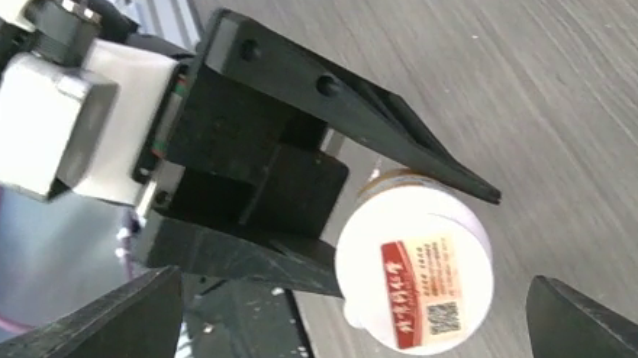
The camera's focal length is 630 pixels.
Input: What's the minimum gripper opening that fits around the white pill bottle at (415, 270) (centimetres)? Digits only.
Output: 5.0
